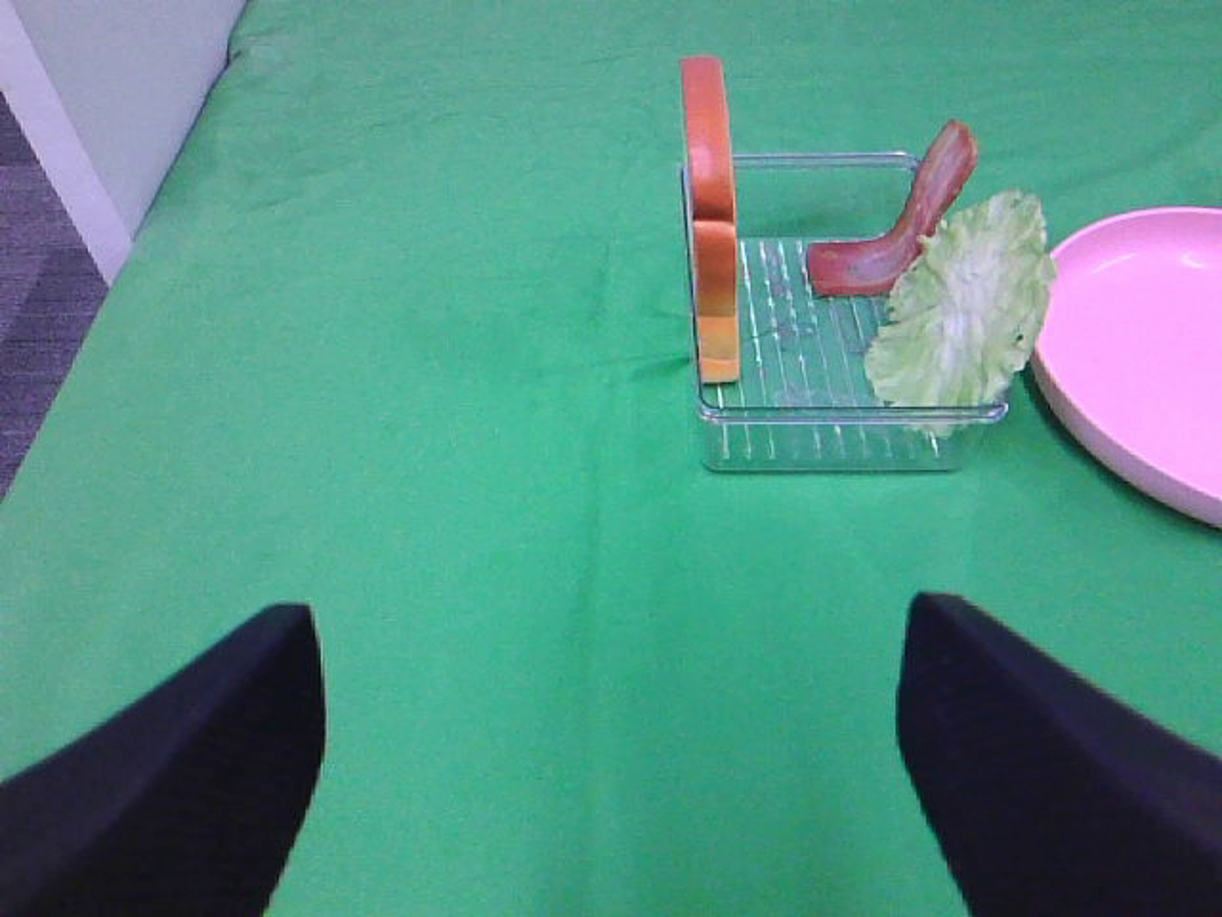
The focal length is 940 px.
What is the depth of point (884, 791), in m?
0.348
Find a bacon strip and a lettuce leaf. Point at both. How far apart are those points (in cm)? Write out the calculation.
Bacon strip: at (846, 268), depth ≈ 53.0 cm
Lettuce leaf: at (969, 304), depth ≈ 44.1 cm
Offset in the image plane ≈ 4.6 cm
Depth offset = 53.0 - 44.1 = 8.9 cm
Total distance = sqrt(offset in the image plane^2 + depth offset^2) = sqrt(4.6^2 + 8.9^2) = 10.0 cm
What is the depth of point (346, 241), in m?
0.557
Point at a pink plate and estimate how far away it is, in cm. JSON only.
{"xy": [1127, 363], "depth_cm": 47.8}
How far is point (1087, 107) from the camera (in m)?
0.641
